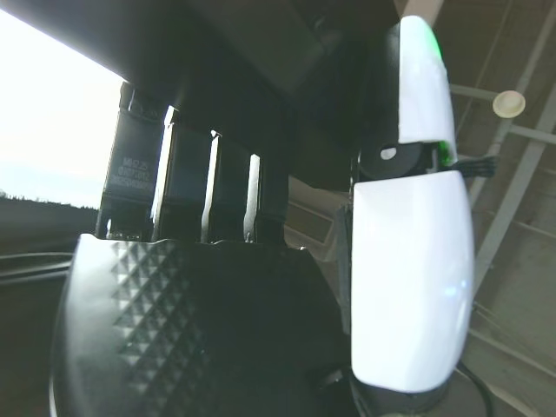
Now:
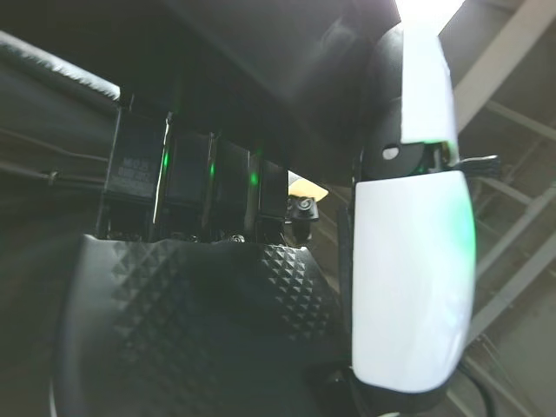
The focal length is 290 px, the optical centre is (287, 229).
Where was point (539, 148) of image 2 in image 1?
[471, 110]
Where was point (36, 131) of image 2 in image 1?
out of view
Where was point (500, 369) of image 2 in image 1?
[502, 331]
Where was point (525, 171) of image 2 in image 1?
[465, 135]
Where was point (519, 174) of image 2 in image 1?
[460, 139]
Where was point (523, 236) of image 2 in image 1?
[483, 197]
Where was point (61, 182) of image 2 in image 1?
out of view
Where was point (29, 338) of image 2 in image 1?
out of view
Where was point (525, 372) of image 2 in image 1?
[525, 326]
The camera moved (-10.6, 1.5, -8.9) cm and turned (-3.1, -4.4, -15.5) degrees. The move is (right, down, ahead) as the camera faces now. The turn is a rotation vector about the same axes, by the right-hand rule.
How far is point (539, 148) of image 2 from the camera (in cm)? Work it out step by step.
In image 1: (471, 110)
Lens distortion: too large to triangulate
Estimated depth ~ 188.1 cm
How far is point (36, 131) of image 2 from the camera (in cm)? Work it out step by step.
In image 1: out of view, so can't triangulate
Estimated depth ~ 47.1 cm
